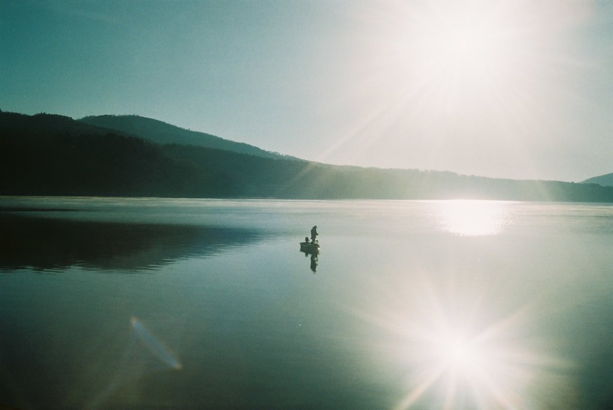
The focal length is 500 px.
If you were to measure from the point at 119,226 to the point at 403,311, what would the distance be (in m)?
42.7

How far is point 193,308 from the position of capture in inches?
715

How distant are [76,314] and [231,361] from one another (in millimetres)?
7159

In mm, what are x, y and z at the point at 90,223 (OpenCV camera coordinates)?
(-24989, 2114, 58062)

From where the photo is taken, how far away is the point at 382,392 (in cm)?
1129

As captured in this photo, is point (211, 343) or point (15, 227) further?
point (15, 227)

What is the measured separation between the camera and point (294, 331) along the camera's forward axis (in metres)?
15.5

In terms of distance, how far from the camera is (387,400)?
35.6ft

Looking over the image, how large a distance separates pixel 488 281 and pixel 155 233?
31.3 meters

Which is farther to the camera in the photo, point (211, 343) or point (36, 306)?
point (36, 306)

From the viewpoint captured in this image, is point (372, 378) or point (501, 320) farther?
point (501, 320)

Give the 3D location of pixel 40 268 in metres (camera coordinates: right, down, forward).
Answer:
(-13.62, 3.26, 25.67)

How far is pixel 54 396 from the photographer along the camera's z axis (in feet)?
34.0

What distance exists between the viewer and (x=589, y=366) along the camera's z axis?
13.0 meters

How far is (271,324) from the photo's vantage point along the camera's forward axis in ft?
53.1

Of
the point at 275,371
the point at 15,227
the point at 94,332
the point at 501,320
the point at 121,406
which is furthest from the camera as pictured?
the point at 15,227

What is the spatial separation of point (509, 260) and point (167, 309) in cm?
2621

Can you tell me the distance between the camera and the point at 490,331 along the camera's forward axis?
1683 centimetres

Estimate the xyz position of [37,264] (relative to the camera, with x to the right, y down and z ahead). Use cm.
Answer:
(-1448, 321, 2698)

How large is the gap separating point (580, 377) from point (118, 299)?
15.4 meters

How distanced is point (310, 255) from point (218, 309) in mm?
18033

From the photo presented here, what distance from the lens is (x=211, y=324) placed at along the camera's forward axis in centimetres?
1611

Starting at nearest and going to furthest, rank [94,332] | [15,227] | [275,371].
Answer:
[275,371] < [94,332] < [15,227]
